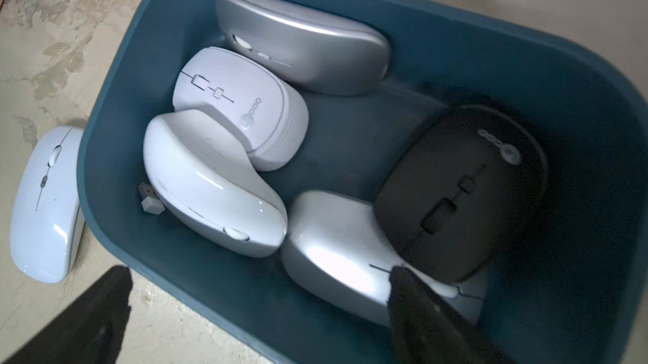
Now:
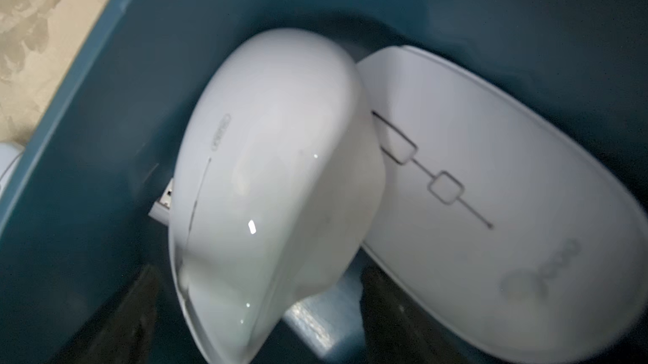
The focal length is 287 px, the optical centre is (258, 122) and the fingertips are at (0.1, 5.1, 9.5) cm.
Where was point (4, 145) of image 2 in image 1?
[60, 126]
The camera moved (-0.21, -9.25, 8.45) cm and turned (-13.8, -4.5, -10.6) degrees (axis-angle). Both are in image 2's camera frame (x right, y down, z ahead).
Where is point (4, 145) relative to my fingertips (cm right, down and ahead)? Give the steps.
Match in image 1: (60, 126)
Lens distortion: small
Without the rotation = (60, 126) rotated by (13.8, 4.5, 10.6) degrees = (93, 23)
Disparity in y = 23 - 145 = -122 px
Pixels from centre = 23 - 122 = -99 px
Depth = (focal length × move down - pixels from centre × move ahead) / disparity = (287 × (-9.25) - (-99) × 8.45) / (-122) = (-2654.75 - (-836.55)) / (-122) = -1818.2 / (-122) = 14.9 cm
Right of the camera = (x - centre x) × depth / focal length = (4 - 258) × 14.9 / 287 = -13.2 cm
Down from the camera = (y - centre y) × depth / focal length = (145 - 122) × 14.9 / 287 = 1.2 cm
From the fingertips = (right, down, depth) - fingertips = (-13.2, 1.2, 14.9) - (0.1, 5.1, 9.5) = (-13.3, -3.9, 5.4) cm
If I closed now, would that point be between the fingertips? no
